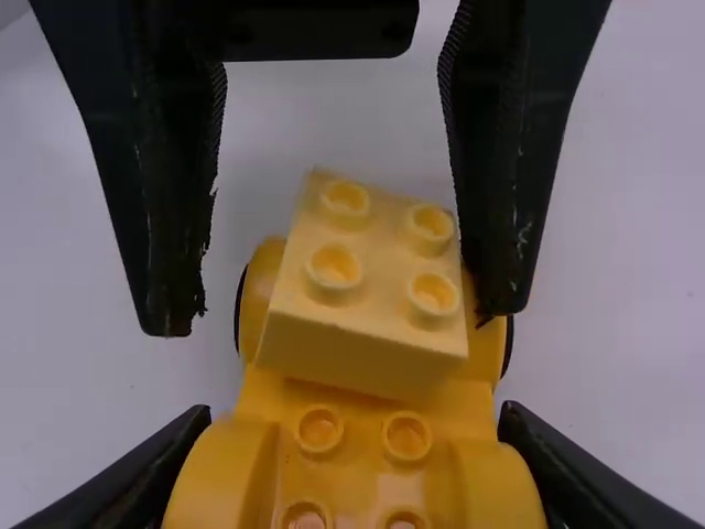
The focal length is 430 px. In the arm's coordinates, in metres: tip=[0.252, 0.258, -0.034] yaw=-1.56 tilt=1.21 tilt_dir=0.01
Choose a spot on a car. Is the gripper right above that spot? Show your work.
Car: at (364, 464)
Spot straight below the gripper: (356, 428)
Error right in the image: about 0.002 m
Error up in the image: about -0.012 m
Image right, in the arm's axes = (cos(yaw), sin(yaw)) = (cos(-1.56), sin(-1.56)) = (0.011, -1.000)
Image up, in the arm's axes = (-sin(yaw), cos(yaw)) = (1.000, 0.011)
Move = error right * image right + error up * image up = 0.002 * (0.011, -1.000) + (-0.012) * (1.000, 0.011) = (-0.012, -0.002) m
Target = tip + move = (0.252, 0.258) + (-0.012, -0.002) = (0.240, 0.256) m
Distance to move = sqrt((-0.012)^2 + (-0.002)^2) = 0.012 m
Lined up (within 0.02 m)? 0.012 < 0.02, so yes
